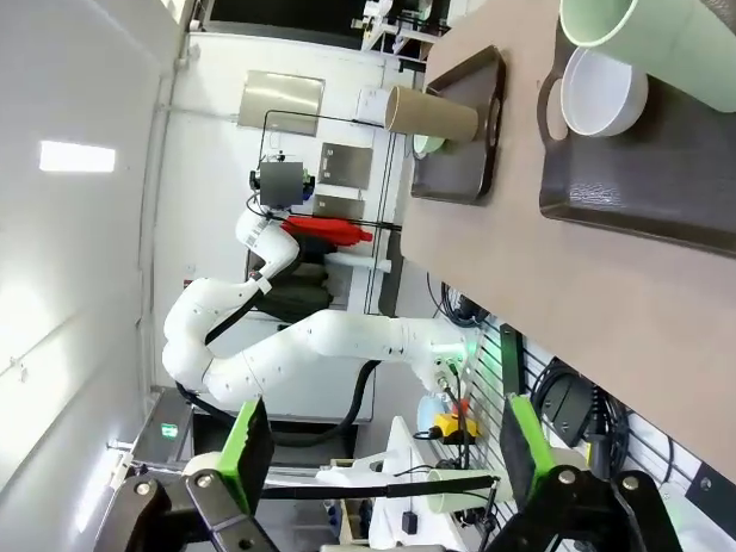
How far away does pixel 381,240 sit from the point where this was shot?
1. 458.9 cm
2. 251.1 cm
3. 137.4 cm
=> 1
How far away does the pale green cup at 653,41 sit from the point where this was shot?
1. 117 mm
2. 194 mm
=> 2
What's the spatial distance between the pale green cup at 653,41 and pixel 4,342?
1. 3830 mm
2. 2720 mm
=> 2
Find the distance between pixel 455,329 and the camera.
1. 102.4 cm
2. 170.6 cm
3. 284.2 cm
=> 1
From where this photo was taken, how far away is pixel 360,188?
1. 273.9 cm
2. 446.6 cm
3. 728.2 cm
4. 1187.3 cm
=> 2
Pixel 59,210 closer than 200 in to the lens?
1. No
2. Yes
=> 2
